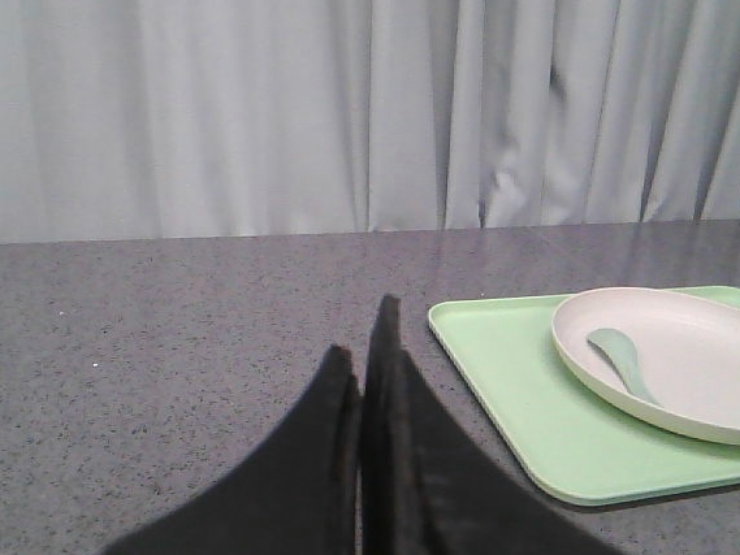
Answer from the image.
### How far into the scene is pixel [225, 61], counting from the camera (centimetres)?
71.8 centimetres

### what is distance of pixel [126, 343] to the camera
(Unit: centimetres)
55.8 centimetres

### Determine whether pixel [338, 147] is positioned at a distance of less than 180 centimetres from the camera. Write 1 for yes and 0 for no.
1

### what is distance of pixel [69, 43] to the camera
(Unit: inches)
26.4 inches

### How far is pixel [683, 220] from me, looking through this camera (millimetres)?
962 millimetres

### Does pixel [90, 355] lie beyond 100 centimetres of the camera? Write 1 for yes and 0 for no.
0

